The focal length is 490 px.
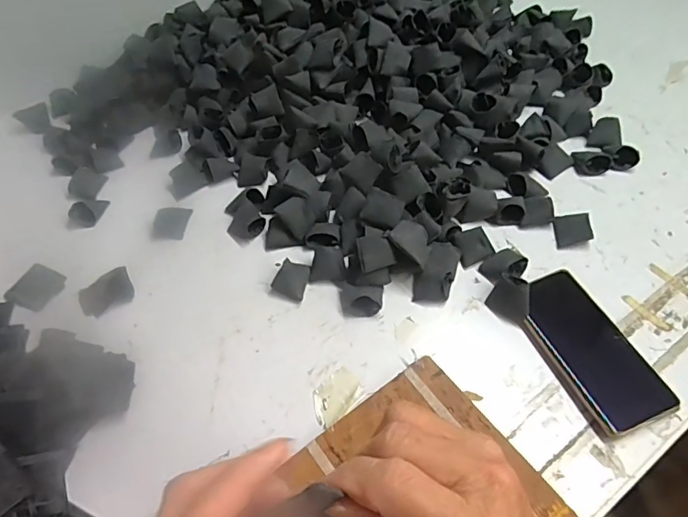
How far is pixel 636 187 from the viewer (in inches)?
23.44

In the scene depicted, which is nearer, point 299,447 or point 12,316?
point 299,447

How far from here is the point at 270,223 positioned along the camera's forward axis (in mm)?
570

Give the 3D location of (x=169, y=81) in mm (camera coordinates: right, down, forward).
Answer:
(-255, -258, 717)

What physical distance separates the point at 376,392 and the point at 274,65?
44.1 centimetres

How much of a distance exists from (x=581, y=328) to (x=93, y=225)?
554 mm

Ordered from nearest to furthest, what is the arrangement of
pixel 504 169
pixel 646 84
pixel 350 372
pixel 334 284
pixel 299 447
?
1. pixel 299 447
2. pixel 350 372
3. pixel 334 284
4. pixel 504 169
5. pixel 646 84

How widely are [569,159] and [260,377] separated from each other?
0.456 metres

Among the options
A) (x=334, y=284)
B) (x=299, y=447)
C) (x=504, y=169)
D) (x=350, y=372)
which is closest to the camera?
(x=299, y=447)

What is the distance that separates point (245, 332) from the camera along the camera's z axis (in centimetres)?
50.5

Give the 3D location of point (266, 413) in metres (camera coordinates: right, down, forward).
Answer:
(-0.071, 0.143, 0.453)

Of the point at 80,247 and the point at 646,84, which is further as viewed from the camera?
the point at 646,84

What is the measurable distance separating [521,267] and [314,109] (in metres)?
0.327

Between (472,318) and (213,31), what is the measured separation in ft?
1.781

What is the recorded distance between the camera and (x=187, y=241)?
578 millimetres

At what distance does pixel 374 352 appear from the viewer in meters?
0.484

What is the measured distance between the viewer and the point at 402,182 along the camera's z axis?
0.561 meters

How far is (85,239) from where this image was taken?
57.9 cm

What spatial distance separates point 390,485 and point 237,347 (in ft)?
1.109

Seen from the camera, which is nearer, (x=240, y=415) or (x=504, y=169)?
(x=240, y=415)

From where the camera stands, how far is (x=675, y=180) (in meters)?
0.594

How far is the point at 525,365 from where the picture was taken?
18.42 inches

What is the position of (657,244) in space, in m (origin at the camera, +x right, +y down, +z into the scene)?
(0.346, -0.016, 0.544)
